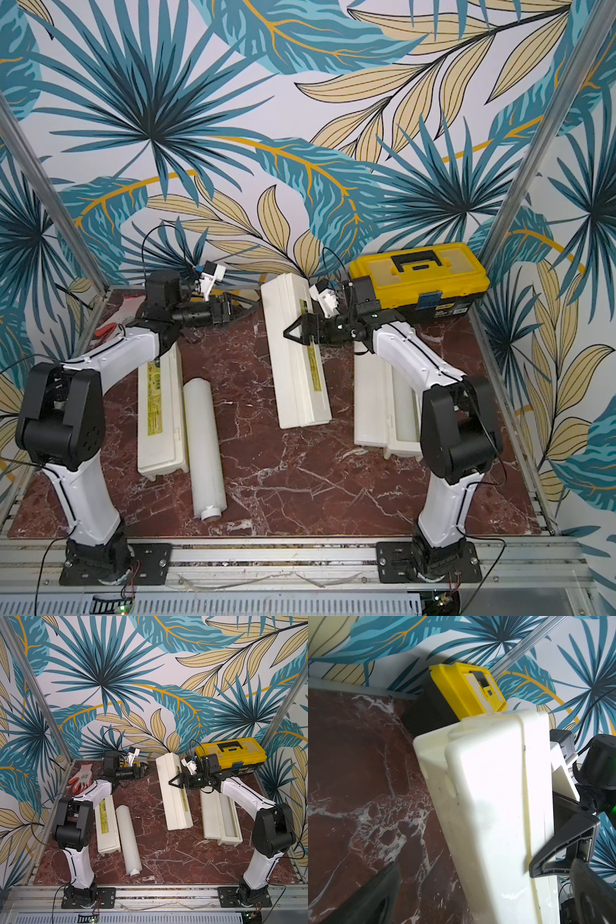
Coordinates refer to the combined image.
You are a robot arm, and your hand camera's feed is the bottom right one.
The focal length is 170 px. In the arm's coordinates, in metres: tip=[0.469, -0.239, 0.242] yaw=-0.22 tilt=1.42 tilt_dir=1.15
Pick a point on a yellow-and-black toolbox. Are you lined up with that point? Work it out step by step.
Yellow-and-black toolbox: at (468, 688)
Where the gripper would land if lowered straight down: (320, 922)
Gap right in the picture ≈ -0.011 m, ignoring height (the point only appears right of the landing spot because of the viewpoint)
Gap up in the picture ≈ 0.318 m
Picture right, in the arm's axes = (cos(yaw), sin(yaw)) = (cos(-0.22), sin(-0.22)) = (0.976, -0.218)
Picture up, in the arm's axes = (-sin(yaw), cos(yaw)) = (0.218, 0.976)
Move = gap right * picture right + gap up * picture up = -0.011 * (0.976, -0.218) + 0.318 * (0.218, 0.976) = (0.059, 0.313) m
Target = tip + move = (0.469, -0.239) + (0.059, 0.313) = (0.528, 0.074) m
Length of the move = sqrt(0.059^2 + 0.313^2) = 0.319 m
Lined up (within 0.02 m)? 0.319 >= 0.02, so no
